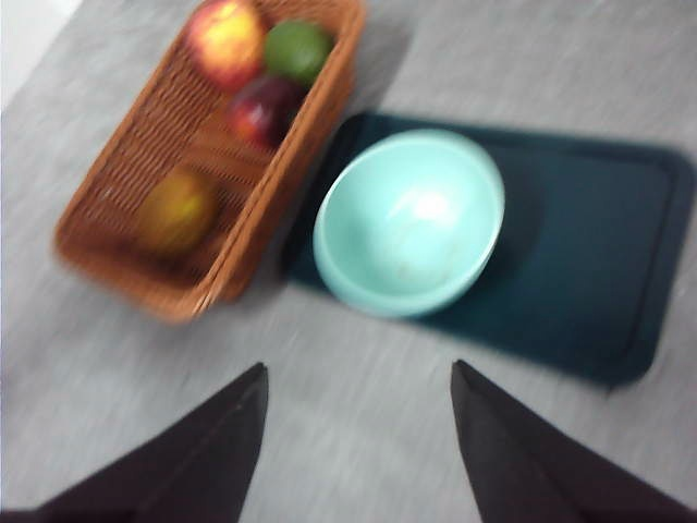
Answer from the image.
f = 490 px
(1) Compute the position of the kiwifruit relative to the camera in inches. Axis convention: x right, y down, z forward.
Solution: (-5.8, -1.6, 15.8)
(2) how far is the apple from the camera along each axis (x right, y down, z forward)? give three numbers in inches.
Solution: (-4.5, -7.7, 17.2)
